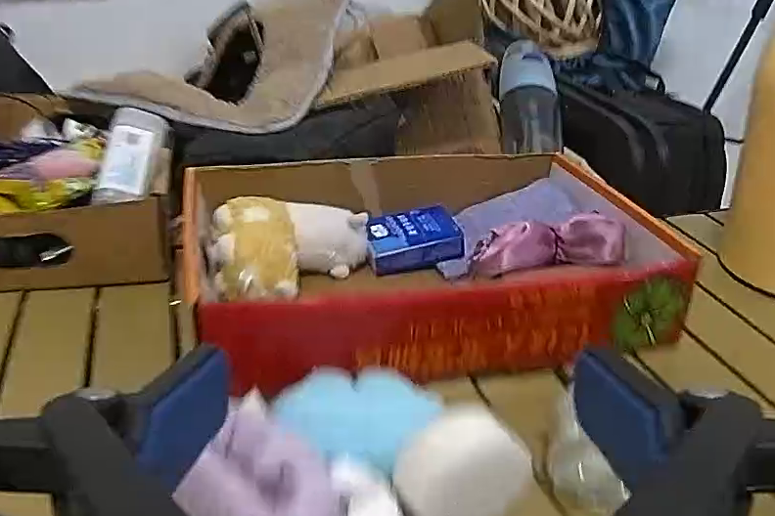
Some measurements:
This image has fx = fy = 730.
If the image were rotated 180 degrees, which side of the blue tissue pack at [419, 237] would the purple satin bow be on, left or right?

left

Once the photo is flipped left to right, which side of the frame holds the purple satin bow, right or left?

left

